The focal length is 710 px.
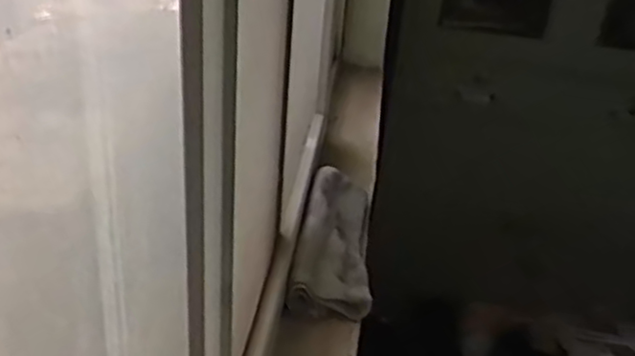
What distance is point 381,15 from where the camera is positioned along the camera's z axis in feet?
6.147

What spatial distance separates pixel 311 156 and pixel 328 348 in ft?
1.469

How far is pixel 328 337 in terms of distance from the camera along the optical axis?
872 millimetres

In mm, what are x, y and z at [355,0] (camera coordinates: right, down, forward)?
(100, -462, 1881)

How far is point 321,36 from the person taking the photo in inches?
51.25

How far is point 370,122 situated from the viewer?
1.561m

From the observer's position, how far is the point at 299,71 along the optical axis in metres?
1.270

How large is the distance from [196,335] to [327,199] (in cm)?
67.1

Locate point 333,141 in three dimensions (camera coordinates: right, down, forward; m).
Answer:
(0.034, -0.077, 1.493)

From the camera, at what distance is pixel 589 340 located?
7.478ft

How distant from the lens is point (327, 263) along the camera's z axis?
973mm

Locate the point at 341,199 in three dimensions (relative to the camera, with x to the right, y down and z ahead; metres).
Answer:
(0.038, 0.034, 1.128)

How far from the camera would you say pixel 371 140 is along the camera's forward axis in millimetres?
1499

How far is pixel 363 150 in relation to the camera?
1467 millimetres
